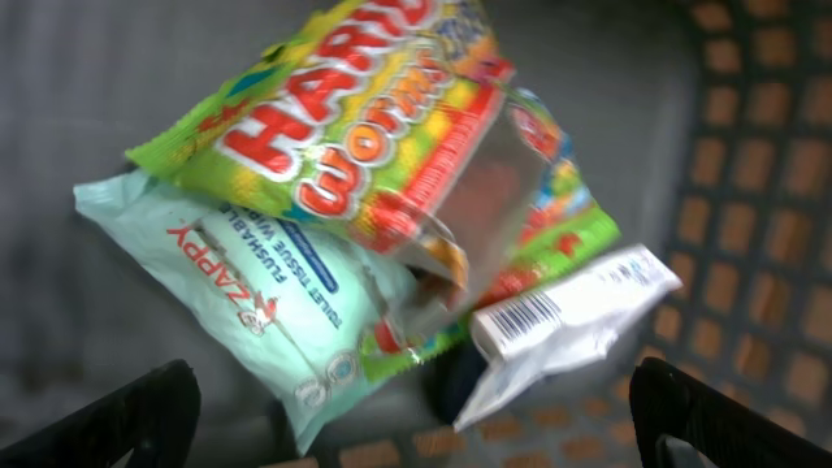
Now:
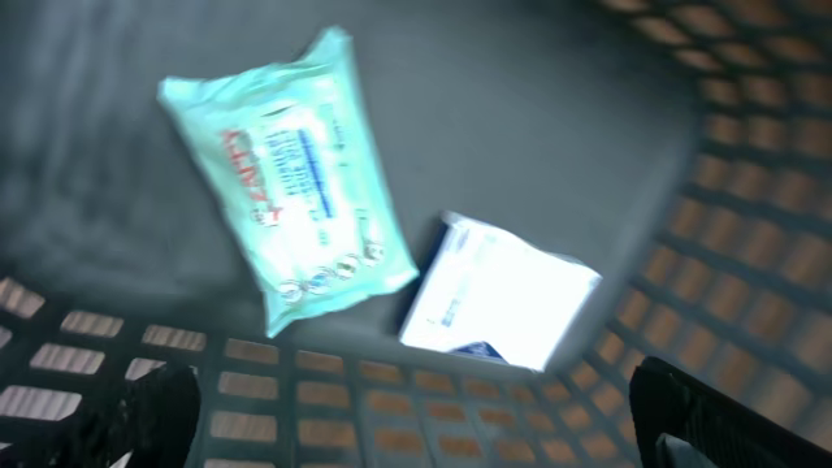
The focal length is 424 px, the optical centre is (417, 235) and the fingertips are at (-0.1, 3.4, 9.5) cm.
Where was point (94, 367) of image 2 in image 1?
out of view
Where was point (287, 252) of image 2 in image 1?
[295, 348]
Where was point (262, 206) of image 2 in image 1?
[247, 305]
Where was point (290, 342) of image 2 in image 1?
[327, 444]
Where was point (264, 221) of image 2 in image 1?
[255, 322]
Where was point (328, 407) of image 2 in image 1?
out of view
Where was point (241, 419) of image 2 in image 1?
out of view
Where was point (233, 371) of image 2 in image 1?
out of view
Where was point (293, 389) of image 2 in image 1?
out of view
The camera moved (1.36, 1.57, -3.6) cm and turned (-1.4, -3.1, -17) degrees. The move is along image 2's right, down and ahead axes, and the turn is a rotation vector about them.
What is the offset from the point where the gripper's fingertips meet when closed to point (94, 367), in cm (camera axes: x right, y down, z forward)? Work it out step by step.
Match in image 1: out of view, so can't triangulate
Depth ≈ 16.8 cm
Right of the camera ≈ -13.0 cm
Down from the camera ≈ 5.3 cm
From the fingertips = (right, down, depth) - fingertips = (-13.0, 5.3, 16.8) - (-0.1, 3.4, 9.5) = (-12.9, 1.9, 7.3) cm
Between the fingers? no
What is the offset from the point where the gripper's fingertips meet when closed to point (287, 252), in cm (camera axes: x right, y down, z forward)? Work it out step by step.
Match in image 1: (295, 348)
Lens distortion: small
Corrected for the turn = (295, 348) rotated by (1.4, 3.1, 17) degrees = (294, 299)
Parallax in y = 299 - 252 = 47 px
Pixels from centre = 299 - 235 = 64 px
Depth = (focal length × move down - pixels from centre × move ahead) / parallax = (424 × 1.57 - 64 × (-3.6)) / 47 = (665.68 - (-230.4)) / 47 = 896.08 / 47 = 19.1 cm
Right of the camera = (x - centre x) × depth / focal length = (287 - 417) × 19.1 / 424 = -5.9 cm
Down from the camera = (y - centre y) × depth / focal length = (252 - 235) × 19.1 / 424 = 0.8 cm
From the fingertips = (right, down, depth) - fingertips = (-5.9, 0.8, 19.1) - (-0.1, 3.4, 9.5) = (-5.8, -2.6, 9.6) cm
Between the fingers? no
